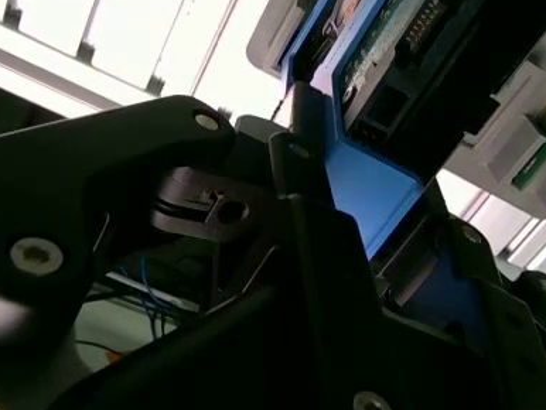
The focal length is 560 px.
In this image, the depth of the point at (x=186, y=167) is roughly 10.1 cm.
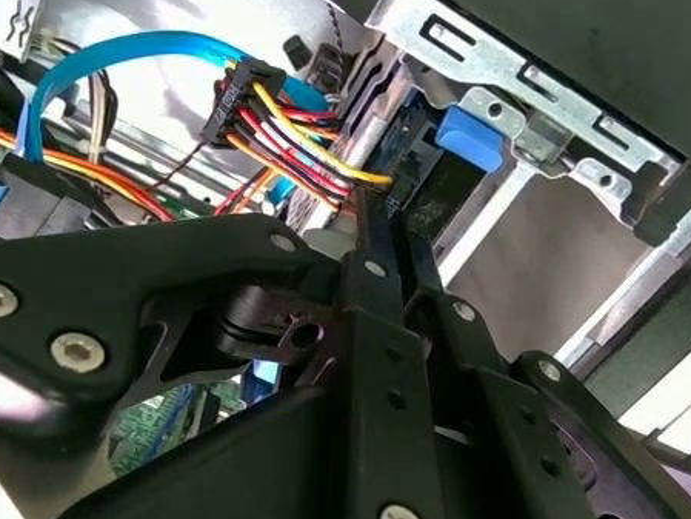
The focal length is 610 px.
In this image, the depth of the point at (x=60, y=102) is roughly 29.7 cm.
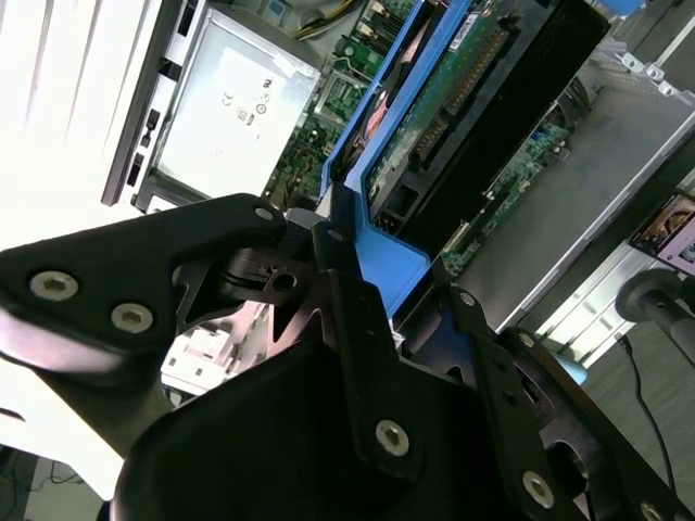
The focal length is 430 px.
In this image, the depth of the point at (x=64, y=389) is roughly 6.3 cm.
